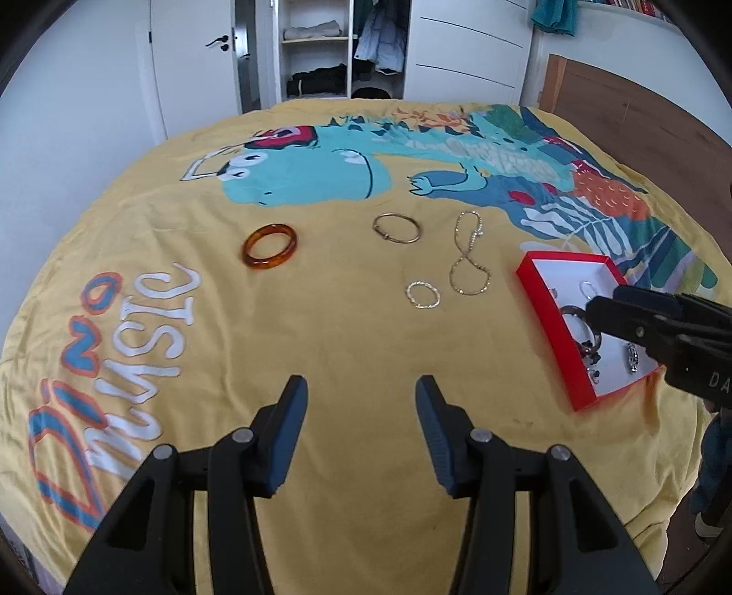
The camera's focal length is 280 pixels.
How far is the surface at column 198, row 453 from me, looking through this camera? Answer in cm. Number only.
6.8
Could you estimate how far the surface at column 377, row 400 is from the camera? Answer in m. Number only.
0.234
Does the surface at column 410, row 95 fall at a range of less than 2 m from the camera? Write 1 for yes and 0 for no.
1
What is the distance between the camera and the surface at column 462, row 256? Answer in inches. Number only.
14.0
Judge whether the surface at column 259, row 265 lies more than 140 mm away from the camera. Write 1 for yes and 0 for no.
1
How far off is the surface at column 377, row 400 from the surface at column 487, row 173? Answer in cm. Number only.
54.3
